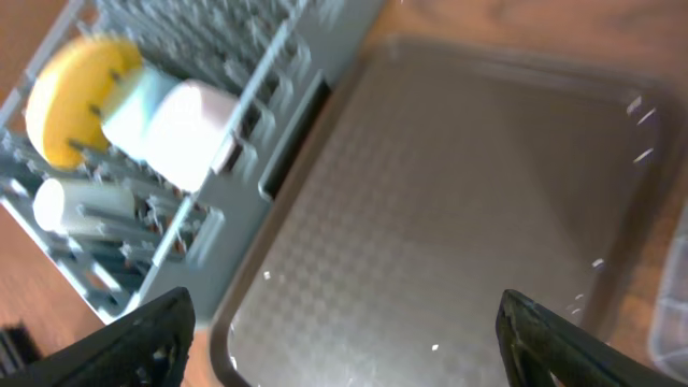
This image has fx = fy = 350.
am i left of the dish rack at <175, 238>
No.
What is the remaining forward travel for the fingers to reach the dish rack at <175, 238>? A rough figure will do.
Roughly 8 inches.
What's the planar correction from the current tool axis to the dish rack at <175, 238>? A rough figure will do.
Left by 6 inches / down by 4 inches.
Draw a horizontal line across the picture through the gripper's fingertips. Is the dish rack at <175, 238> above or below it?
Above.
